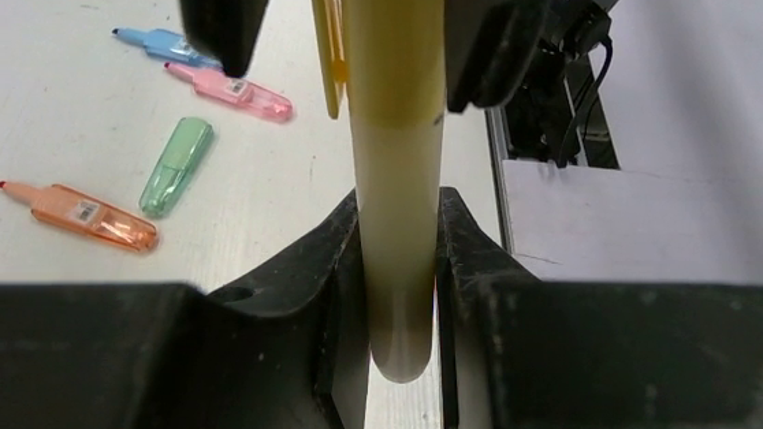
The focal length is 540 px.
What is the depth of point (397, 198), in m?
0.091
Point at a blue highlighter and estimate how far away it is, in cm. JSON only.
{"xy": [166, 44], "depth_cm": 46.7}
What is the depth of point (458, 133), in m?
0.493
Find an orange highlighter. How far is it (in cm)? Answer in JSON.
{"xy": [59, 206], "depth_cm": 37.0}
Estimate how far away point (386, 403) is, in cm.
35.3
